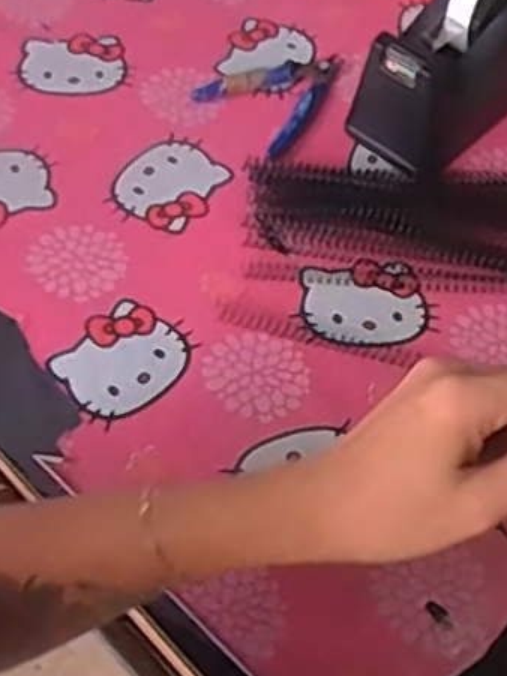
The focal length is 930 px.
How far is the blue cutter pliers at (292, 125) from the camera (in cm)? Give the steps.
Opposite edges: (191, 95), (326, 94)
Real span parallel to the image plane ≈ 10.1 cm
Apparent span = √((326 − 191)² + (95 − 94)²) = 135 px
Depth = focal length × real span ÷ apparent span = 930 × 10.1 ÷ 135 = 69.6 cm
